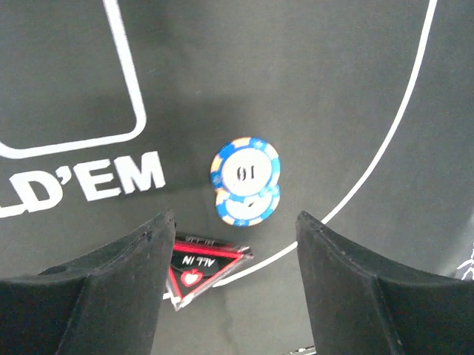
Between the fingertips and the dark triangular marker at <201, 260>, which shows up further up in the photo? The fingertips
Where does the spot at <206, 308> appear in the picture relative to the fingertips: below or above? Below
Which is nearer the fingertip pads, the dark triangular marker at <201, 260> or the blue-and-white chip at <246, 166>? The blue-and-white chip
